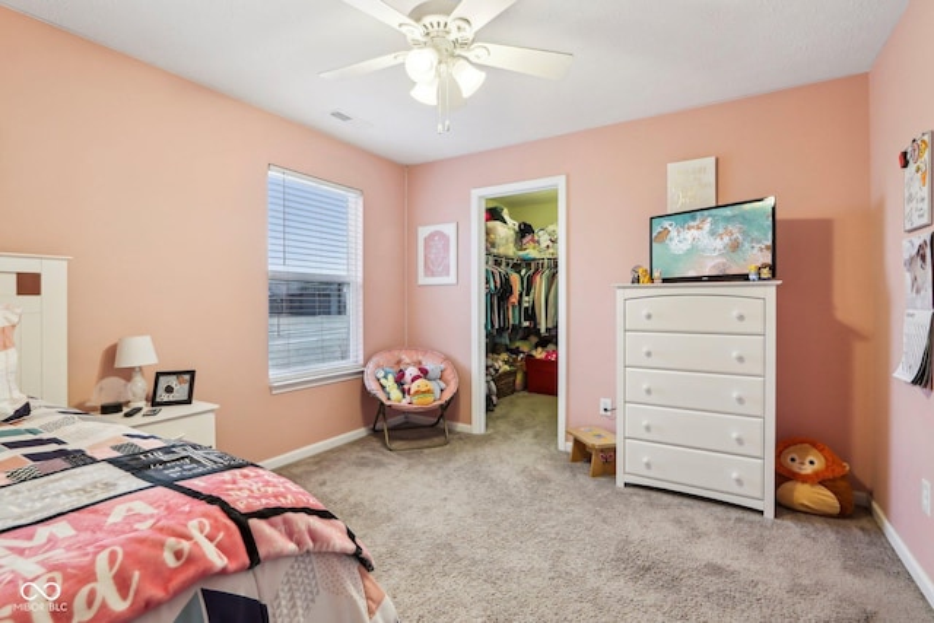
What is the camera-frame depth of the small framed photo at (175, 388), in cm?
239.5
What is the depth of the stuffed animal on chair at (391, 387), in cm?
358.4
